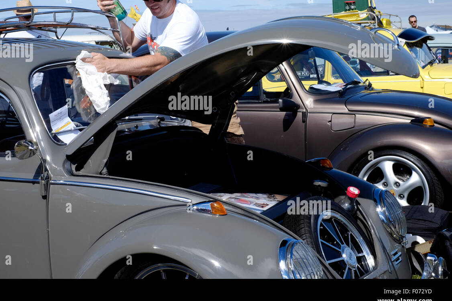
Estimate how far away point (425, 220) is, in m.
3.82
